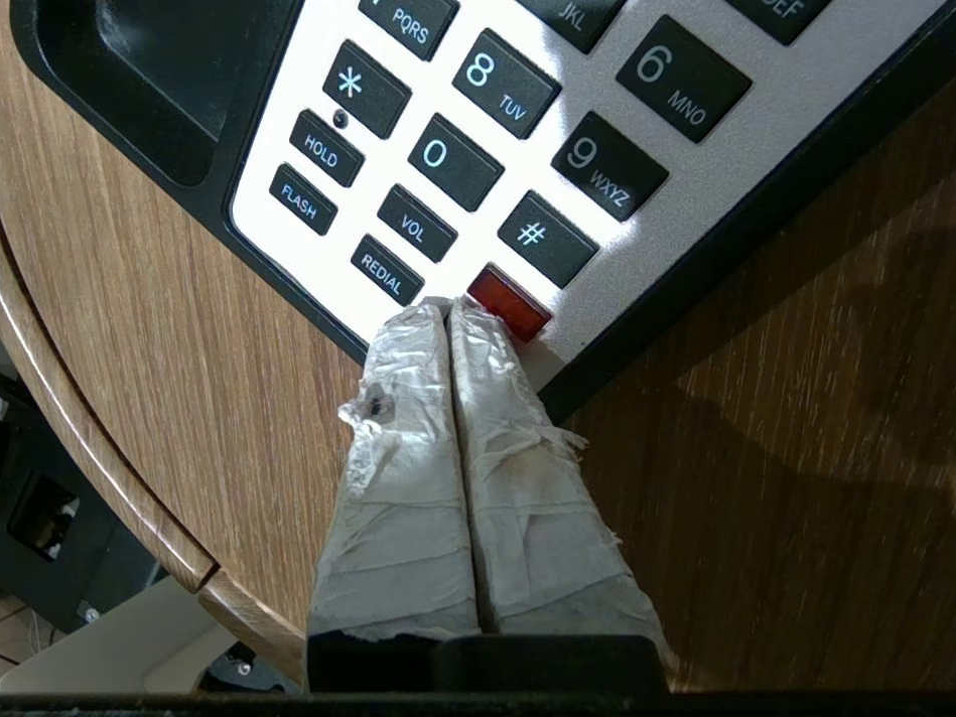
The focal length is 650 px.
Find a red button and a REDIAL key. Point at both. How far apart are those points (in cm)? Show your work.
Red button: pixel (508, 301), depth ≈ 11.6 cm
REDIAL key: pixel (387, 272), depth ≈ 12.5 cm
Offset across the image ≈ 2.2 cm
Depth offset = 12.5 - 11.6 = 0.9 cm
Straight-line distance = sqrt(offset across the image^2 + depth offset^2) = sqrt(2.2^2 + 0.9^2) = 2.4 cm
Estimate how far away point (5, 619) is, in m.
1.29
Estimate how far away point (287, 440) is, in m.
0.20
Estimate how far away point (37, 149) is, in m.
0.20
